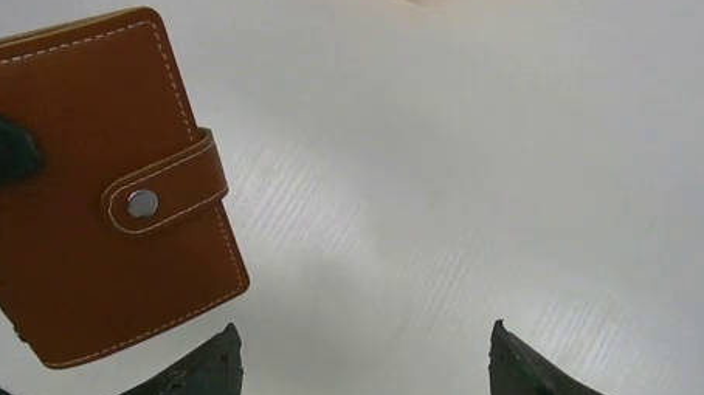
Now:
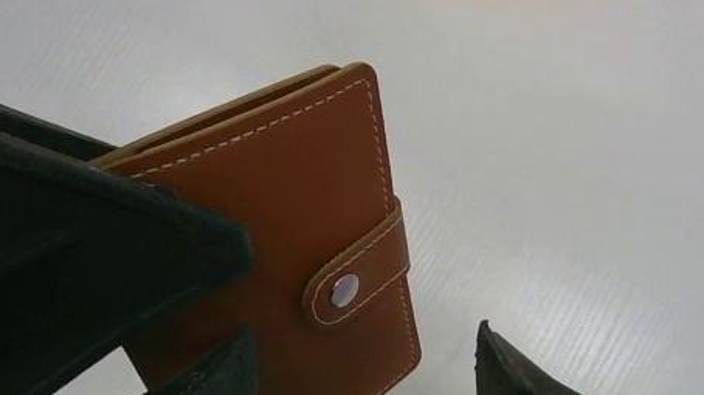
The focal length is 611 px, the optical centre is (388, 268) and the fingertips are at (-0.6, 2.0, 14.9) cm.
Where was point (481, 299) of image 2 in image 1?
[422, 281]
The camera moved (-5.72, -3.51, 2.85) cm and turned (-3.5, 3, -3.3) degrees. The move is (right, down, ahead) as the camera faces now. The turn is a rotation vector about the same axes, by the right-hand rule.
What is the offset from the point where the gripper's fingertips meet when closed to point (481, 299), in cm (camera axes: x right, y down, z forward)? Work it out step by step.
Match in image 1: (422, 281)
Lens distortion: small
Without the rotation = (422, 281) rotated by (3.5, -3, 3.3) degrees = (390, 245)
Shift in x = 390 − 481 = -91 px
Pixels from centre = 390 − 388 = 2 px
Depth = (focal length × move right − pixels from centre × move ahead) / shift = (611 × (-5.72) − 2 × 2.85) / (-91) = (-3494.92 − 5.7) / (-91) = -3500.62 / (-91) = 38.5 cm
Right of the camera = (x − centre x) × depth / focal length = (481 − 388) × 38.5 / 611 = 5.9 cm
Down from the camera = (y − centre y) × depth / focal length = (299 − 268) × 38.5 / 611 = 2.0 cm
From the fingertips = (right, down, depth) − fingertips = (5.9, 2.0, 38.5) − (-0.6, 2.0, 14.9) = (6.5, 0.0, 23.6) cm
Is that point where the fingertips would close? no
